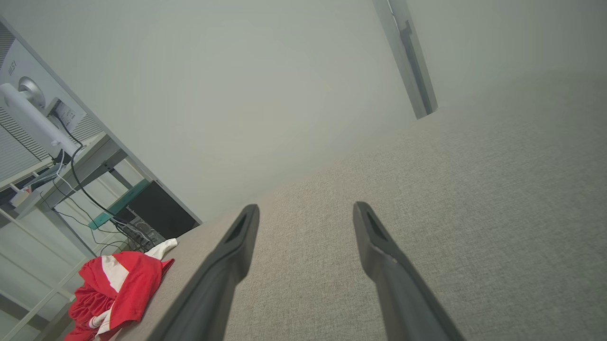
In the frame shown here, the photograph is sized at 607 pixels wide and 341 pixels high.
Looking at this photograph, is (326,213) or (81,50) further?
(81,50)

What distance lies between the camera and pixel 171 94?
0.750m

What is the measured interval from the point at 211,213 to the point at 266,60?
64.9cm

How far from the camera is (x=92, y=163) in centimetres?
100.6

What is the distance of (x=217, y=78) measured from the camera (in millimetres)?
709

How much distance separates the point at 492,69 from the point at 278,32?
591 millimetres

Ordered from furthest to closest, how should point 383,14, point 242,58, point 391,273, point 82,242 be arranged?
1. point 82,242
2. point 242,58
3. point 383,14
4. point 391,273

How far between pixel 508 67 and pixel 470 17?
17.7 cm

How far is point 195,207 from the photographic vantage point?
1006 millimetres

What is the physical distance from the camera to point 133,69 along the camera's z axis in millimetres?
718

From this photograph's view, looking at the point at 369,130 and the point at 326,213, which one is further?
the point at 369,130

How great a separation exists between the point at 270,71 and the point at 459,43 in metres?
0.515

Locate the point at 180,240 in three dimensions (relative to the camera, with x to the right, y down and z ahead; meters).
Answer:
(-0.332, 0.139, 0.632)

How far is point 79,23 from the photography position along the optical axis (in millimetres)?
654

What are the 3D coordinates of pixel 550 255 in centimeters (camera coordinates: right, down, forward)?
(17.9, 4.8, 16.1)

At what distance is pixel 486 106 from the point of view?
13.65 inches

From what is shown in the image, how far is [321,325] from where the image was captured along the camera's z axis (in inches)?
8.45

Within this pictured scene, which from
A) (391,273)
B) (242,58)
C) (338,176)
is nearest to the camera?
(391,273)

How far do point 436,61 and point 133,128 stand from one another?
1.000 meters

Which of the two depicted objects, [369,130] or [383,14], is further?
[369,130]

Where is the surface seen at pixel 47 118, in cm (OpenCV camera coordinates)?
(-110.9, -30.9, 96.8)

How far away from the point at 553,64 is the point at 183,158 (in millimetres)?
1171

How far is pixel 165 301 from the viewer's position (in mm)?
390
